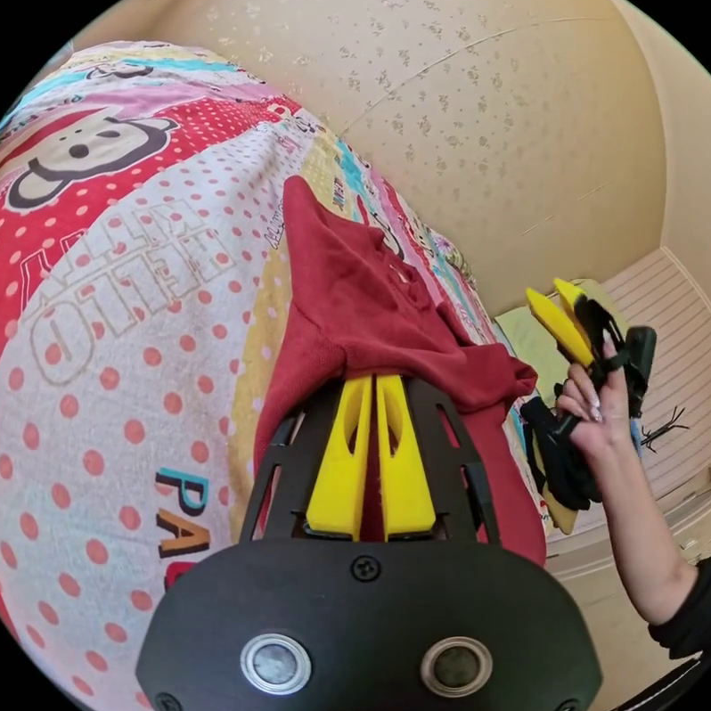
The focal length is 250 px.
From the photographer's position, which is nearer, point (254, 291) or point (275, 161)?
point (254, 291)

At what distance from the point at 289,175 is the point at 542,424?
0.978 metres

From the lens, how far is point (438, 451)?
0.255ft

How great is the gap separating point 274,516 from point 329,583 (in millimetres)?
26

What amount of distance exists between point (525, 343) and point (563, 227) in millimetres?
1088

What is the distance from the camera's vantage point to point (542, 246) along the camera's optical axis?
5.220ft

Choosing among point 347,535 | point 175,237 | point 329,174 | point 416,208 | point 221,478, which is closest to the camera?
point 347,535

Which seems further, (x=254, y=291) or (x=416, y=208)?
(x=416, y=208)

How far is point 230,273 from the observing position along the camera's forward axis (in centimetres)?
15.1

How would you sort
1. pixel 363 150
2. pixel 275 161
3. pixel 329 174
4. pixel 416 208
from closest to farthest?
pixel 275 161 < pixel 329 174 < pixel 363 150 < pixel 416 208

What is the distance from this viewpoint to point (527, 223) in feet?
4.730

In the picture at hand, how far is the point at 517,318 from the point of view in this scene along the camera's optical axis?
6.999 feet

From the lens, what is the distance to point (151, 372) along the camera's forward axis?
8.8 centimetres

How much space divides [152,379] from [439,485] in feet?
0.386

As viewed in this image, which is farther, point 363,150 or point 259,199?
point 363,150

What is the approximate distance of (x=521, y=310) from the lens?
2144mm

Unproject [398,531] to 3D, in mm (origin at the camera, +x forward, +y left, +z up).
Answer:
(56, -11, -47)

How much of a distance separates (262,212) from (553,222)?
2.179m

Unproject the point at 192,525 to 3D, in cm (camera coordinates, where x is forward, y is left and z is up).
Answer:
(6.8, 6.2, -6.0)

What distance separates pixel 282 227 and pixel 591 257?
278.2cm

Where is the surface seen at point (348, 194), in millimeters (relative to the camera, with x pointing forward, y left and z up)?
(465, 20, 333)

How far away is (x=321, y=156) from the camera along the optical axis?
1.656ft

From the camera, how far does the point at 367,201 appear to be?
1.964 ft
